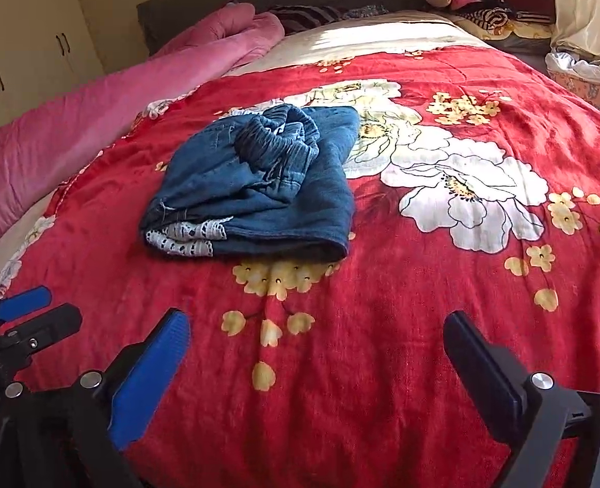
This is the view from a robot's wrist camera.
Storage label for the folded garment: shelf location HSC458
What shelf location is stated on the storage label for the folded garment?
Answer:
HSC458
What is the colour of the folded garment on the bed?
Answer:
Denim blue.
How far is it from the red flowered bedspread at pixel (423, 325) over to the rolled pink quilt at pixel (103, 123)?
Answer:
Around 820 millimeters, point to point.
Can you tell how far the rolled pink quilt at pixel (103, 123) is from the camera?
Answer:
Maybe 646 millimeters.
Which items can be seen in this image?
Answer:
A folded denim garment, a floral bedspread, a pink quilt, a pale cupboard and gripper jaws are visible.
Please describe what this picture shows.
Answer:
A folded blue denim garment lies on a bed with a red floral bedspread, with gripper jaws visible at the lower edge of the view.
